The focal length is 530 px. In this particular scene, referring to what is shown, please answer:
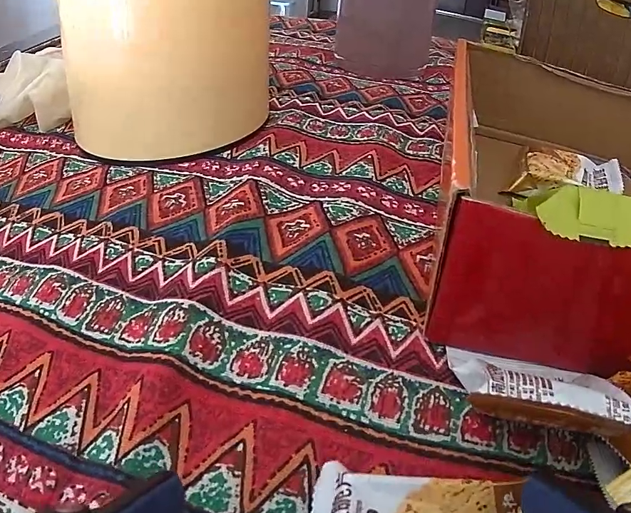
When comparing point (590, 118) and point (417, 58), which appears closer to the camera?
point (590, 118)

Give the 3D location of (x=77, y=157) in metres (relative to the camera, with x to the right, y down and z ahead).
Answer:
(-0.157, -0.070, 0.327)

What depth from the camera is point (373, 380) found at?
193 millimetres

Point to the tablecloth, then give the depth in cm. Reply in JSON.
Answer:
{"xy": [133, 269], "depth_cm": 23.8}

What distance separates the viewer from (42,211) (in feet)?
0.90

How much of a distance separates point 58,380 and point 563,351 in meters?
0.20

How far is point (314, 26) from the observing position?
23.41 inches

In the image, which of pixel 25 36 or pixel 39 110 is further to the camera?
pixel 25 36

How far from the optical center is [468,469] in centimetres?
16.4

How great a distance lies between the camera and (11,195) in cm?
29.0

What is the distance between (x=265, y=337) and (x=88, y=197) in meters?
0.15

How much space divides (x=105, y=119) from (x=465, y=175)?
0.23 metres

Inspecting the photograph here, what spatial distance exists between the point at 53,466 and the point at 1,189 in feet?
0.71

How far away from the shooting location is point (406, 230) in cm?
27.1

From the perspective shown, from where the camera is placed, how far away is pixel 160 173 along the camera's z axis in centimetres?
30.7

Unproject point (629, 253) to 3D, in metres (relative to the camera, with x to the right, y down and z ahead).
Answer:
(0.102, -0.004, 0.153)

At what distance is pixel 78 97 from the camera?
12.01 inches
